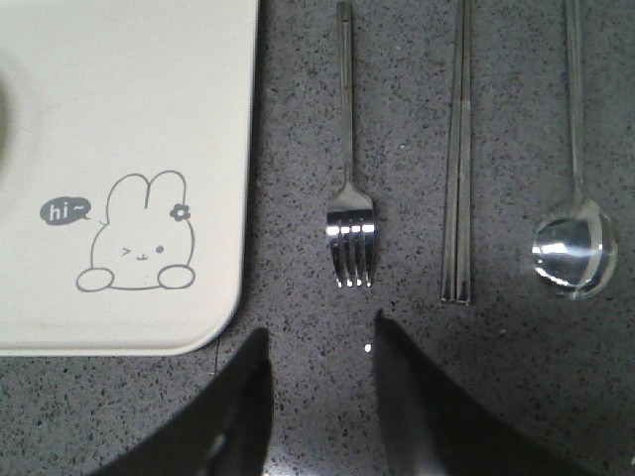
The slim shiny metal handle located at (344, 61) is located 22.4 cm from the end effector's fingertips.
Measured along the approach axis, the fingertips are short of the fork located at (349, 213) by 14.6 cm.
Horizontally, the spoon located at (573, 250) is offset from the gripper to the right.
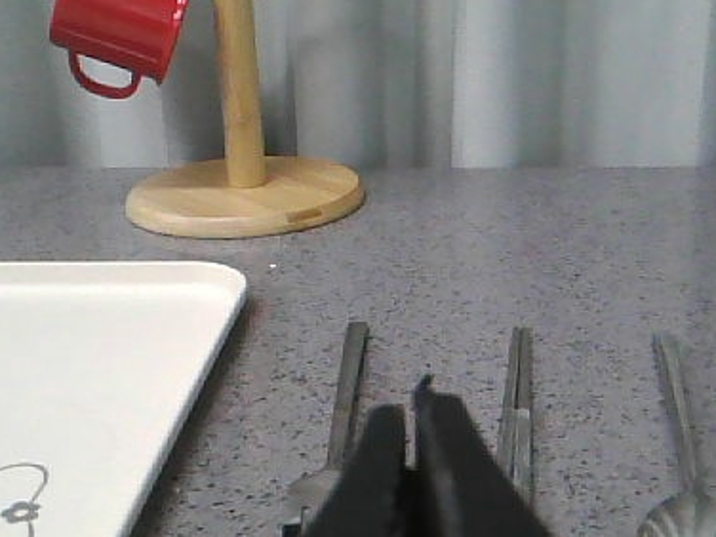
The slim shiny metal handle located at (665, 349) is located 29.6 cm from the end effector's fingertips.
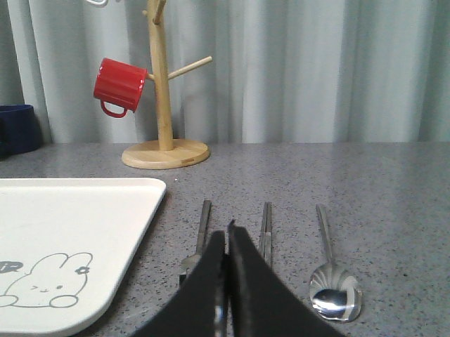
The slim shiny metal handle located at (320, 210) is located 29.8 cm from the end effector's fingertips.
